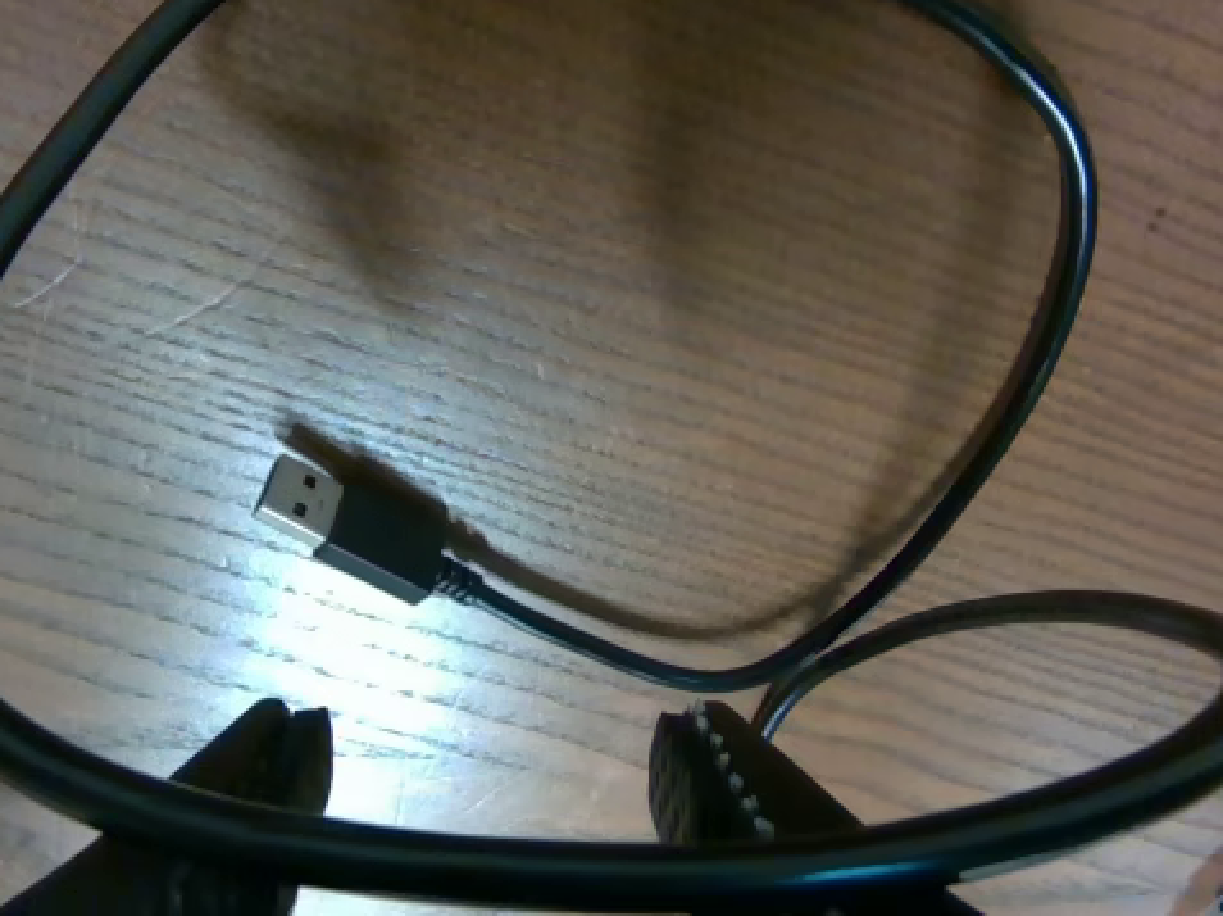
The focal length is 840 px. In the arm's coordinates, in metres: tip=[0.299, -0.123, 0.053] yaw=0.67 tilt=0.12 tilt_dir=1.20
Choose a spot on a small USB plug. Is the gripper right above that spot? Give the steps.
Small USB plug: at (375, 532)
Spot straight below the gripper: (454, 505)
Offset right in the image ≈ -0.015 m
Offset up in the image ≈ -0.001 m
Image right, in the arm's axes = (cos(yaw), sin(yaw)) = (cos(0.67), sin(0.67)) = (0.784, 0.621)
Image up, in the arm's axes = (-sin(yaw), cos(yaw)) = (-0.621, 0.784)
Move = offset right · image right + offset up · image up = -0.015 · (0.784, 0.621) + (-0.001) · (-0.621, 0.784) = (-0.011, -0.010) m
Goal = tip + move = (0.299, -0.123) + (-0.011, -0.010) = (0.288, -0.133) m
Length of the move = √((-0.011)² + (-0.010)²) = 0.015 m
Lined up (within 0.02 m)? 0.015 < 0.02, so yes
